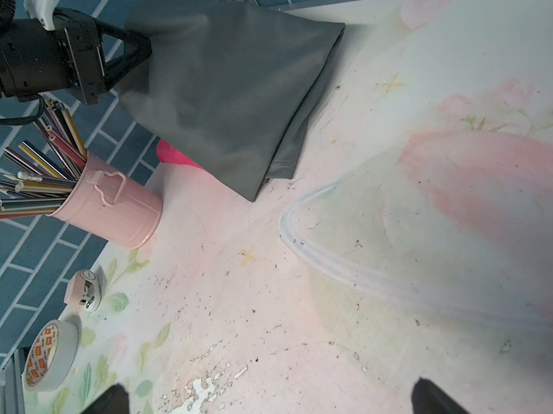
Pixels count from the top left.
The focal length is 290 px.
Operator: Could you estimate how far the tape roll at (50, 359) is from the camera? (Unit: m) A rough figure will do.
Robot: The depth of the tape roll at (50, 359) is 0.38 metres.
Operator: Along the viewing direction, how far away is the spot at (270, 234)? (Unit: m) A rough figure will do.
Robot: The spot at (270, 234) sits 0.31 metres from the camera.
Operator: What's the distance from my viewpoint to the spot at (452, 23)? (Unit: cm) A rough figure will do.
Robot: The estimated depth of the spot at (452, 23) from the camera is 30 centimetres.
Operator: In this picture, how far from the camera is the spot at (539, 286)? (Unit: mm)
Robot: In this image, the depth of the spot at (539, 286) is roughly 179 millimetres.
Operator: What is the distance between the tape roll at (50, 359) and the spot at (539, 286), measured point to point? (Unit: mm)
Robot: The 3D distance between the tape roll at (50, 359) and the spot at (539, 286) comes to 538 millimetres.
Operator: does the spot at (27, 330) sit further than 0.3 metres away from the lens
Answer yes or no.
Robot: yes
